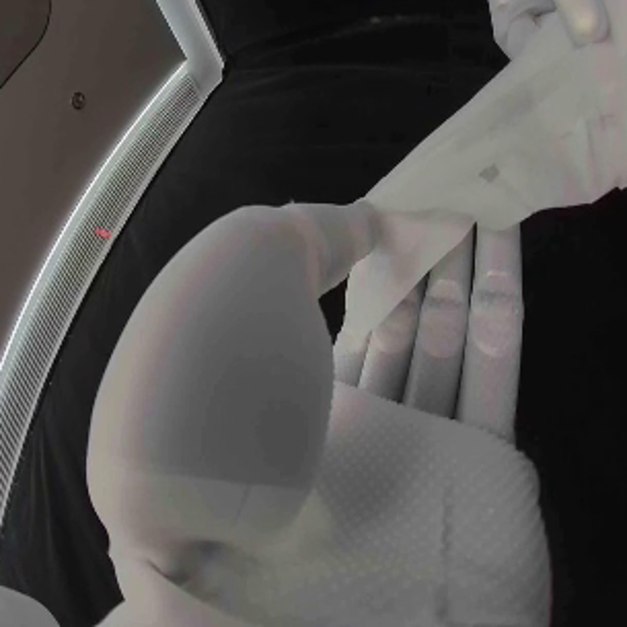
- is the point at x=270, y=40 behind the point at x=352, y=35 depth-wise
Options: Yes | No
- Yes
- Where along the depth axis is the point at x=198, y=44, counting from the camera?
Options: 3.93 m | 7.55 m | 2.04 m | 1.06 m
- 1.06 m
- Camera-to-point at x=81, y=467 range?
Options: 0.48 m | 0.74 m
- 0.74 m
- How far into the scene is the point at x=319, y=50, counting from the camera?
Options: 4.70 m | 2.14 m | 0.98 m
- 0.98 m
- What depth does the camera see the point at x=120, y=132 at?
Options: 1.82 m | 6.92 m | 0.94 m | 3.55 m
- 0.94 m
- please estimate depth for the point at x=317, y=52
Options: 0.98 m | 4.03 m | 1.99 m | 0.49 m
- 0.98 m
